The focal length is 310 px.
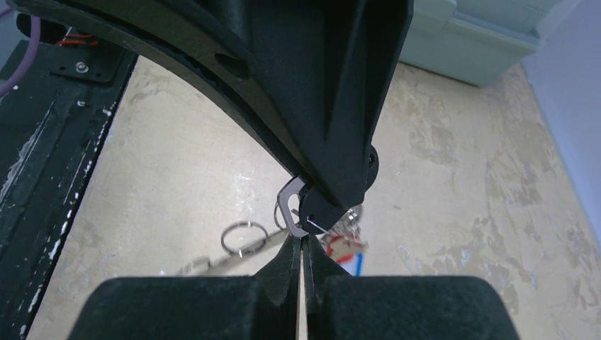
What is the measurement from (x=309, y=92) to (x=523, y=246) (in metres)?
0.473

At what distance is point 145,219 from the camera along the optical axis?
331mm

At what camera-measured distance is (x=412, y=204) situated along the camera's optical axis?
0.420 metres

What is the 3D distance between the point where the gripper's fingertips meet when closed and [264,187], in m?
0.238

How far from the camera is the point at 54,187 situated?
1.052ft

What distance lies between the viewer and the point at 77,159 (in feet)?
1.116

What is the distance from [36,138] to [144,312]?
1.371 feet

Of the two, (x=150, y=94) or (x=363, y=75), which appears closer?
(x=363, y=75)

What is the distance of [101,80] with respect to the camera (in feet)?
1.255

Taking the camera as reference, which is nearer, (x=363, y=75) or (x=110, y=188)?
(x=363, y=75)

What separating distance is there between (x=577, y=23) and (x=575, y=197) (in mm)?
341

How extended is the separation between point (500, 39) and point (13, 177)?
651mm

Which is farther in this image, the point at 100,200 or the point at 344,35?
the point at 100,200

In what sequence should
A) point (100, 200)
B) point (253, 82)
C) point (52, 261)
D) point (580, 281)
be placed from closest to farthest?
point (253, 82) < point (52, 261) < point (100, 200) < point (580, 281)

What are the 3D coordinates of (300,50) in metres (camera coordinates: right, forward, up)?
(-0.002, 0.091, 0.037)

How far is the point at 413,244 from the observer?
1.290ft

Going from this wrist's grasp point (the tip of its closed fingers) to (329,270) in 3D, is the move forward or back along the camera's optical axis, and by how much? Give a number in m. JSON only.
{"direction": "back", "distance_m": 0.057}

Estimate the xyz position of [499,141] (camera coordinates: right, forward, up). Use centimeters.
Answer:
(33.0, 52.2, 5.6)

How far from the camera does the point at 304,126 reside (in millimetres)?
97

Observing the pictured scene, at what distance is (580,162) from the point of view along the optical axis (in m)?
0.536

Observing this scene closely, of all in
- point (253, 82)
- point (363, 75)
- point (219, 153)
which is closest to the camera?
point (253, 82)

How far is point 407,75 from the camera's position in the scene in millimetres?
541

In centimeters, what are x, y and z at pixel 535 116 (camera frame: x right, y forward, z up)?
(43.5, 57.7, 10.9)

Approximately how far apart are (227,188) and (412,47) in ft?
1.248

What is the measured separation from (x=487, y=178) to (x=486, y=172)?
0.040 feet

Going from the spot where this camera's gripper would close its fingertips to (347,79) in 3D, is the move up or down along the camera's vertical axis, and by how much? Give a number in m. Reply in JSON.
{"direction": "up", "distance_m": 0.058}

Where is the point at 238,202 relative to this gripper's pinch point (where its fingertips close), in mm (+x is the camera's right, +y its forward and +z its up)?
(-78, 216, -7)
